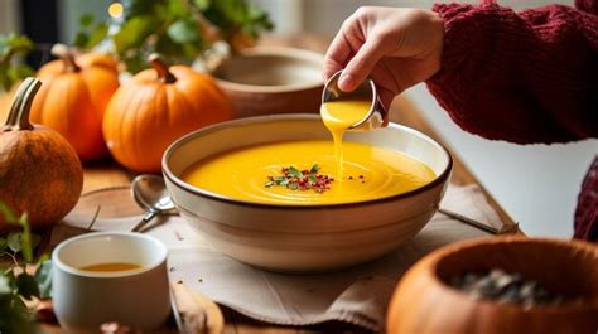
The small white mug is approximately 0.1 m in width.
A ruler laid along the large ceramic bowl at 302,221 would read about 0.2 m.
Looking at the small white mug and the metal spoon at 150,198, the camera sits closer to the small white mug.
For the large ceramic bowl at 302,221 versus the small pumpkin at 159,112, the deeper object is the small pumpkin.
